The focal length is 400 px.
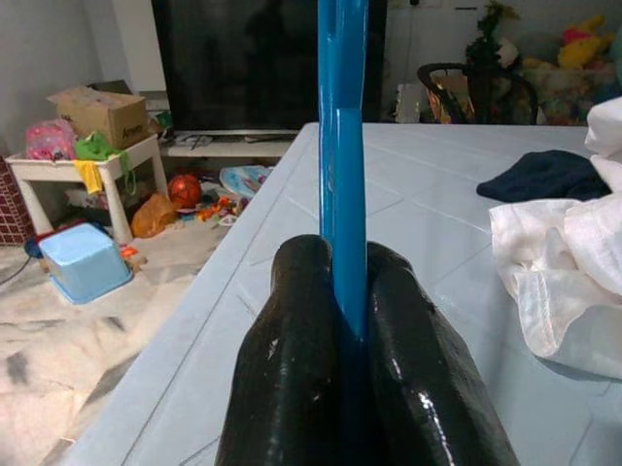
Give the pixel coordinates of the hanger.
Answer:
(342, 117)

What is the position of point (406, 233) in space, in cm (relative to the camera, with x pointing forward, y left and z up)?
(38.0, -8.9, -0.1)

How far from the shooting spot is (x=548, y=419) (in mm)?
199

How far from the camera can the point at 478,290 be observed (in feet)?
0.969

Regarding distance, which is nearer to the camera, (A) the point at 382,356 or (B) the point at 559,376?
(A) the point at 382,356

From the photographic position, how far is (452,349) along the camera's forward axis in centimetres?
6.2

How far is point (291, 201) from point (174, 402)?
0.916ft

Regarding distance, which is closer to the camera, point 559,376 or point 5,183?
point 559,376

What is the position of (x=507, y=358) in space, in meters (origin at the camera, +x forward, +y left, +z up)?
(0.235, -0.116, -0.076)

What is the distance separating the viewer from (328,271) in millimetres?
77

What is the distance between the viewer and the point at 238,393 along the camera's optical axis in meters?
0.060

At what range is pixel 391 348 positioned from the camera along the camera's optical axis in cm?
6.2

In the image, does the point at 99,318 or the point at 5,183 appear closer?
the point at 99,318

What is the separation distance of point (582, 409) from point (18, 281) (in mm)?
1864

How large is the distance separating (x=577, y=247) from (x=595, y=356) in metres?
0.068

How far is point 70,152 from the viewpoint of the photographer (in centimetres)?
162.5

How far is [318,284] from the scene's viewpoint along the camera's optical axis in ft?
0.235

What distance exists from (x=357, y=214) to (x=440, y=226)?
33.6 centimetres
